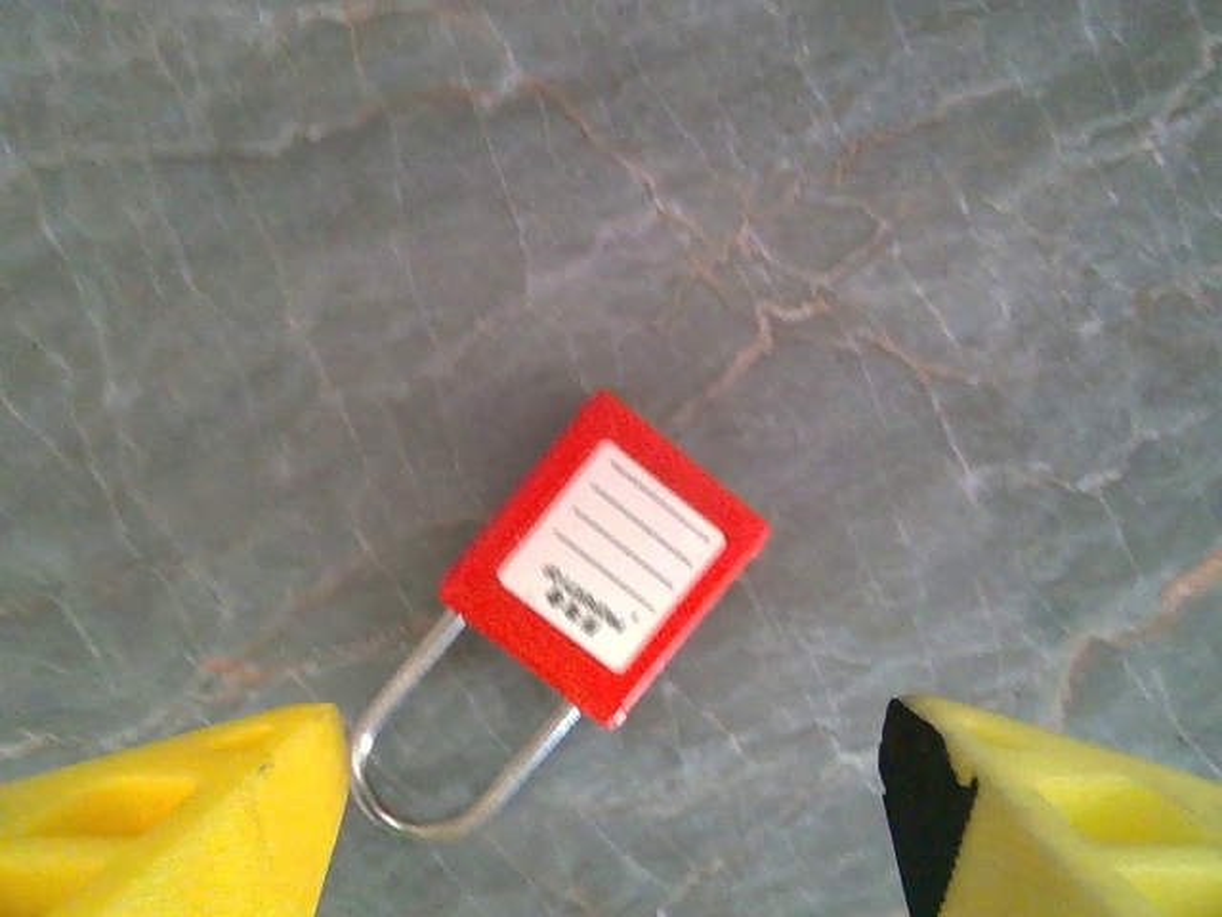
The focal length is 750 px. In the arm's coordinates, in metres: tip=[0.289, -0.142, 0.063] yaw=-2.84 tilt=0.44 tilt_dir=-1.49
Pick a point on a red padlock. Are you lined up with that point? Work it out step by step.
Red padlock: at (608, 554)
Where the gripper would land: (593, 663)
Offset right in the image ≈ 0.004 m
Offset up in the image ≈ 0.019 m
Image right, in the arm's axes = (cos(yaw), sin(yaw)) = (cos(-2.84), sin(-2.84)) = (-0.955, -0.297)
Image up, in the arm's axes = (-sin(yaw), cos(yaw)) = (0.297, -0.955)
Move = offset right · image right + offset up · image up = 0.004 · (-0.955, -0.297) + 0.019 · (0.297, -0.955) = (0.002, -0.019) m
Target = tip + move = (0.289, -0.142) + (0.002, -0.019) = (0.291, -0.161) m
Length of the move = √(0.002² + (-0.019)²) = 0.019 m
Lined up (within 0.02 m)? 0.019 < 0.02, so yes
